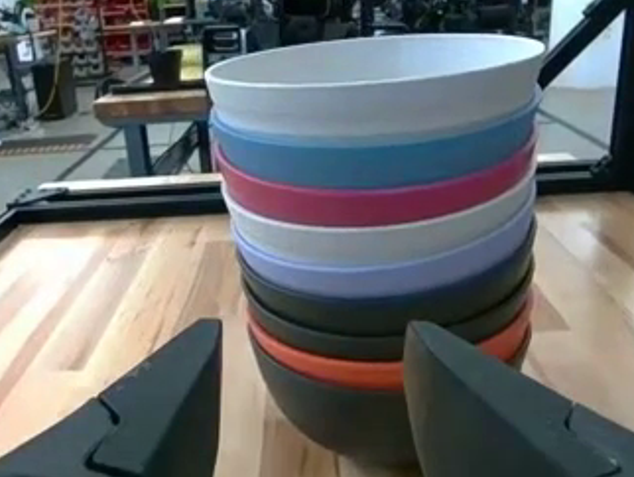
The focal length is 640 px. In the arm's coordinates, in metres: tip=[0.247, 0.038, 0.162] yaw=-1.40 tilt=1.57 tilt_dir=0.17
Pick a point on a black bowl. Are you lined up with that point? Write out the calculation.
Black bowl: pixel (347, 316)
Spot straight below the gripper: below the image
Gap right in the image ≈ 0.018 m
Gap up in the image ≈ 0.150 m
Image right, in the arm's axes = (cos(yaw), sin(yaw)) = (cos(-1.40), sin(-1.40)) = (0.170, -0.985)
Image up, in the arm's axes = (-sin(yaw), cos(yaw)) = (0.985, 0.170)
Move = gap right · image right + gap up · image up = 0.018 · (0.170, -0.985) + 0.150 · (0.985, 0.170) = (0.151, 0.008) m
Target = tip + move = (0.247, 0.038) + (0.151, 0.008) = (0.398, 0.046) m
Distance to move = √(0.151² + 0.008²) = 0.151 m
Lined up (within 0.02 m)? 0.151 ≥ 0.02, so no
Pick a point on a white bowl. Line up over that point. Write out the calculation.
White bowl: pixel (377, 87)
Spot straight below the gripper: below the image
Gap right in the image ≈ 0.031 m
Gap up in the image ≈ 0.140 m
Image right, in the arm's axes = (cos(yaw), sin(yaw)) = (cos(-1.40), sin(-1.40)) = (0.170, -0.985)
Image up, in the arm's axes = (-sin(yaw), cos(yaw)) = (0.985, 0.170)
Move = gap right · image right + gap up · image up = 0.031 · (0.170, -0.985) + 0.140 · (0.985, 0.170) = (0.143, -0.007) m
Target = tip + move = (0.247, 0.038) + (0.143, -0.007) = (0.390, 0.031) m
Distance to move = √(0.143² + (-0.007)²) = 0.143 m
Lined up before the move (within 0.02 m)? 0.143 ≥ 0.02, so no
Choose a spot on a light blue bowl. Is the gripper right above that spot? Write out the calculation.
Light blue bowl: pixel (329, 164)
Spot straight below the gripper: below the image
Gap right in the image ≈ 0.013 m
Gap up in the image ≈ 0.146 m
Image right, in the arm's axes = (cos(yaw), sin(yaw)) = (cos(-1.40), sin(-1.40)) = (0.170, -0.985)
Image up, in the arm's axes = (-sin(yaw), cos(yaw)) = (0.985, 0.170)
Move = gap right · image right + gap up · image up = 0.013 · (0.170, -0.985) + 0.146 · (0.985, 0.170) = (0.146, 0.012) m
Target = tip + move = (0.247, 0.038) + (0.146, 0.012) = (0.393, 0.050) m
Distance to move = √(0.146² + 0.012²) = 0.146 m
Lined up (within 0.02 m)? 0.146 ≥ 0.02, so no
